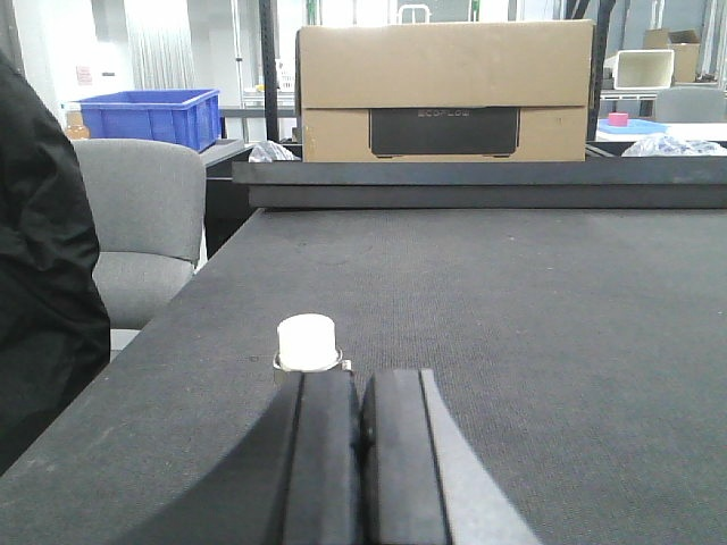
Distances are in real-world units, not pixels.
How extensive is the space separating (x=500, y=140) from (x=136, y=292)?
32.70 inches

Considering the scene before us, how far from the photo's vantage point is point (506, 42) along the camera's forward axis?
89.8 cm

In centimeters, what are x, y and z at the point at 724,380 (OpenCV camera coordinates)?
(27.3, 9.8, 41.3)

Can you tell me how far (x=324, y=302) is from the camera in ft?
1.854

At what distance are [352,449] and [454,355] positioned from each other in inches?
15.48

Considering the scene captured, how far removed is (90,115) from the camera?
166.3cm

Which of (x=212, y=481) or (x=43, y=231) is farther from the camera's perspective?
(x=43, y=231)

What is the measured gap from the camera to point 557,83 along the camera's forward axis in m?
0.917

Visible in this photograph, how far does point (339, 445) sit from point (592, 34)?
972 mm

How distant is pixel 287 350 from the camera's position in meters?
0.352

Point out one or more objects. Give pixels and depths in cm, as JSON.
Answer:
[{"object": "grey chair", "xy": [142, 217], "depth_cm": 134.1}, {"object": "blue crate", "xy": [153, 114], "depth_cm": 169.4}, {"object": "cardboard box", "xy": [445, 68], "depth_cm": 91.3}, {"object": "similar white-capped fitting", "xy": [308, 344], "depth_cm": 35.5}]

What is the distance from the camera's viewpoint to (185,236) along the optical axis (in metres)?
1.356

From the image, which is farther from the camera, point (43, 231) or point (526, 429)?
point (43, 231)

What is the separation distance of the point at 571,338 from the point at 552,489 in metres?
0.190

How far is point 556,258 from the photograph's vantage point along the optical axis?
0.678 metres

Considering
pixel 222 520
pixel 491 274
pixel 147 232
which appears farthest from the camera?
pixel 147 232

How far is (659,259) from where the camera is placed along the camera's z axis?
2.172 feet

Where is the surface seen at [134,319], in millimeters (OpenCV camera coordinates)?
(-490, 164, 1279)
